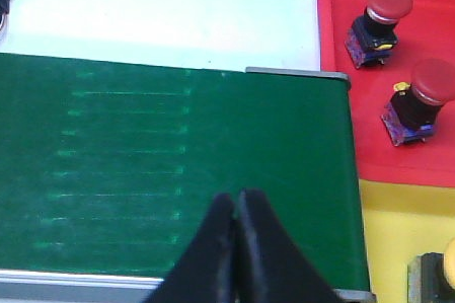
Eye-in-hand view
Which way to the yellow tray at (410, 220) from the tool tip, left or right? Right
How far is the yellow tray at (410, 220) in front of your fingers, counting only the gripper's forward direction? 23.0 centimeters
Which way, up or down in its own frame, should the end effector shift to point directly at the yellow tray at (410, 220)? Down
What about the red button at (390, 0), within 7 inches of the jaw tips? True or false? False
